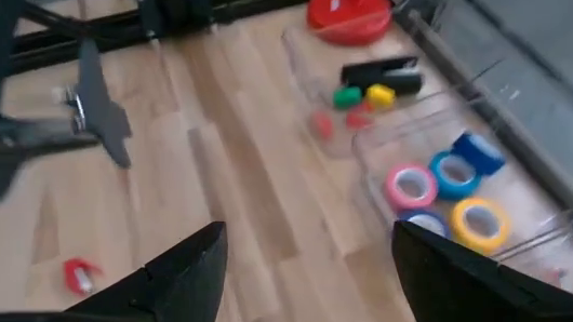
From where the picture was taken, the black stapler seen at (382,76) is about 52.5 centimeters away.
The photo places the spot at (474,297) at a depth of 6.8 centimeters.
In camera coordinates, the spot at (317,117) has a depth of 51.0 centimeters.
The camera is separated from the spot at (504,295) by 6.1 centimeters.
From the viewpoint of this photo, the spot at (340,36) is 60.2 centimeters away.
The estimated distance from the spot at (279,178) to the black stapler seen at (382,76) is 22.1 centimeters.
